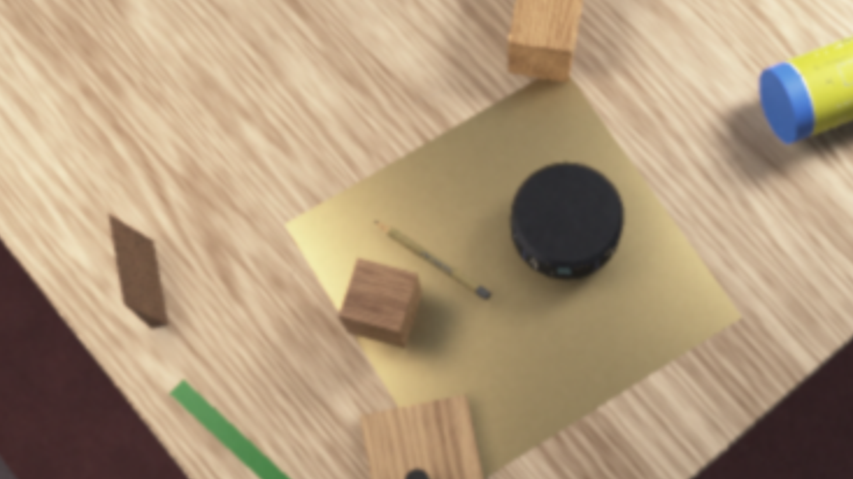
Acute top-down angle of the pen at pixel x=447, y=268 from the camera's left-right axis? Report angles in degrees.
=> 36
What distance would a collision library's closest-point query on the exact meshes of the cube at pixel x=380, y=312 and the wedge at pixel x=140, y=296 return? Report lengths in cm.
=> 13.5
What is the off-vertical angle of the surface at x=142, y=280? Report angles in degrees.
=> 11
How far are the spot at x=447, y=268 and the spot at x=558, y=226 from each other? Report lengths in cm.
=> 9.1
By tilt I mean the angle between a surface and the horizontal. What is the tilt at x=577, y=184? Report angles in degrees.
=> 0
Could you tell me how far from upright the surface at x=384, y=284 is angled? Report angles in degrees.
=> 90
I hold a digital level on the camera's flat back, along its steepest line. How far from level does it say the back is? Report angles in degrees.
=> 20
